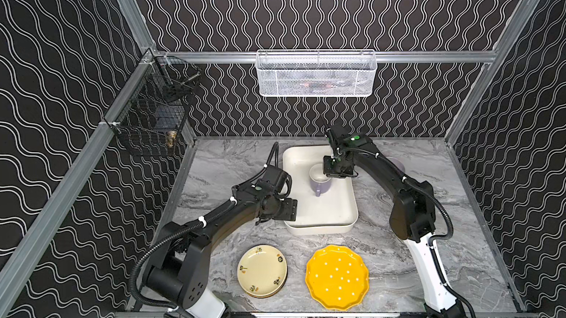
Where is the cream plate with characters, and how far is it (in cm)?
(260, 263), 85.5 cm
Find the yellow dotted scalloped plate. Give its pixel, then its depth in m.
(339, 268), 0.859 m
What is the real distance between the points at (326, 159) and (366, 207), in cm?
25.4
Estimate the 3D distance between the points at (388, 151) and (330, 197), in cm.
35.9
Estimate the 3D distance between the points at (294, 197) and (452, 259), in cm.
57.3
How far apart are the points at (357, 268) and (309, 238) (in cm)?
18.3
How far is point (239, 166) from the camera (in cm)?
113.2
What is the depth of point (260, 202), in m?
0.63
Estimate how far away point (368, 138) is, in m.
0.75
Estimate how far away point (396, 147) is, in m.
1.20
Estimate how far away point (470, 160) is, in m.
1.12
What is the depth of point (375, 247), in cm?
91.3
